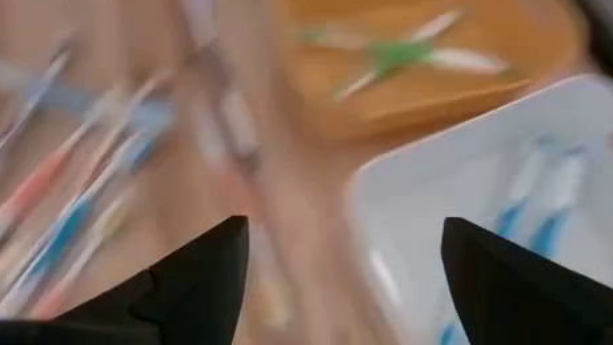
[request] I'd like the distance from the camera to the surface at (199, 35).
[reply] around 36.7 centimeters
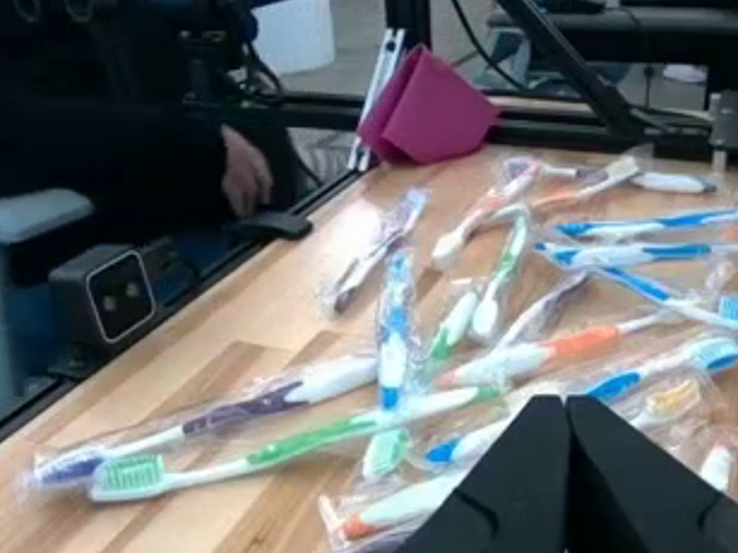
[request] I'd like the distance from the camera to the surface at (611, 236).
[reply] around 55.0 centimeters
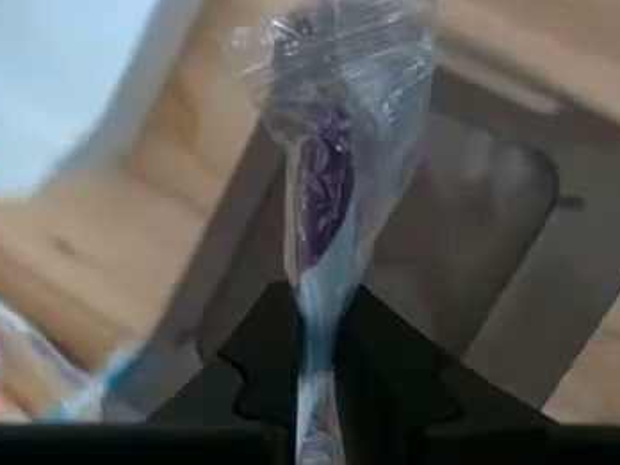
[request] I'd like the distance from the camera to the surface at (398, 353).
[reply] around 7.8 centimeters
